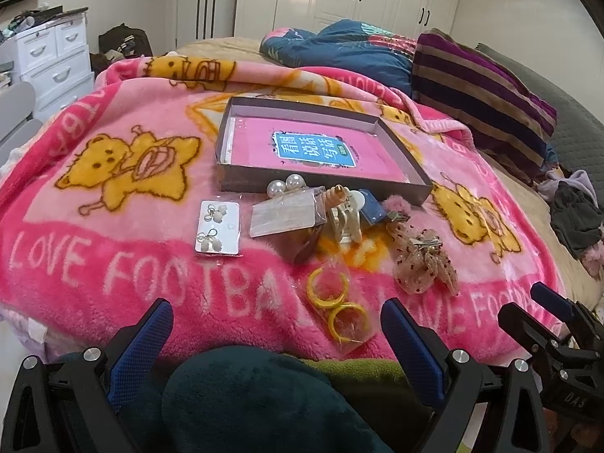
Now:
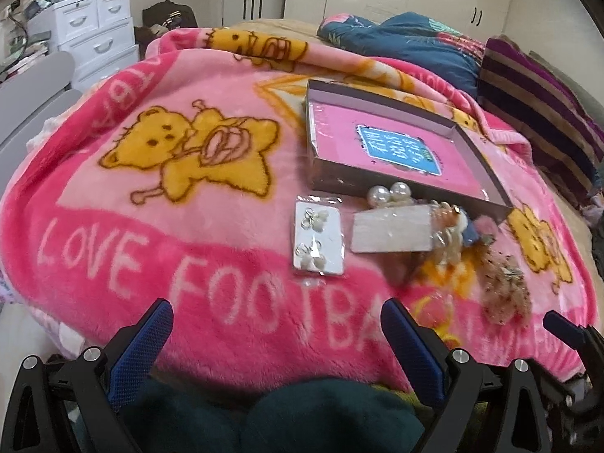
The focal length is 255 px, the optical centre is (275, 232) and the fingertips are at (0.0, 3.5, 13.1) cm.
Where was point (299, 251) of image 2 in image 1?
[200, 238]
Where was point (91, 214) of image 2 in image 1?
[49, 225]
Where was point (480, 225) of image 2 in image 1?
[388, 204]
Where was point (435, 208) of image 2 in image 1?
[321, 190]
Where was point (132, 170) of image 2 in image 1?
[80, 189]
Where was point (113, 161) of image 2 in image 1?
[65, 183]
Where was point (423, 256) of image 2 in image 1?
[314, 233]
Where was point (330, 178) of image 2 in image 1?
[234, 179]
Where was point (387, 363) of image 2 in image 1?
[286, 330]
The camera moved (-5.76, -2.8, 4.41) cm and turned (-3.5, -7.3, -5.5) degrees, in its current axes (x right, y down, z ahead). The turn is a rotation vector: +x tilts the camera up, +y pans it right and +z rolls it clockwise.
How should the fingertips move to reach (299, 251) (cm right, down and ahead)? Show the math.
Same point in image 1: (200, 238)
Lens distortion: small
Without the rotation = (200, 238) rotated by (3.5, 7.3, 5.5) degrees = (235, 217)
Shift in x = 235 - 299 = -64 px
Pixels from centre = 235 - 275 = -40 px
Depth = (focal length · move right - pixels from centre · move ahead) / shift = (255 · (-5.76) - (-40) · 4.41) / (-64) = (-1468.8 - (-176.4)) / (-64) = -1292.4 / (-64) = 20.2 cm
Right of the camera = (x - centre x) · depth / focal length = (299 - 275) · 20.2 / 255 = 1.9 cm
Down from the camera = (y - centre y) · depth / focal length = (251 - 232) · 20.2 / 255 = 1.5 cm
From the fingertips = (right, down, depth) - fingertips = (1.9, 1.5, 20.2) - (0.0, 3.5, 13.1) = (1.9, -2.0, 7.1) cm
Between the fingers? no
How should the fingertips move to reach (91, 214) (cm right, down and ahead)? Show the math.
Same point in image 1: (49, 225)
Lens distortion: too large to triangulate
Depth by eye ≈ 19.5 cm
Right of the camera ≈ -17.3 cm
Down from the camera ≈ -1.7 cm
From the fingertips = (right, down, depth) - fingertips = (-17.3, -1.7, 19.5) - (0.0, 3.5, 13.1) = (-17.3, -5.2, 6.4) cm
Between the fingers? no
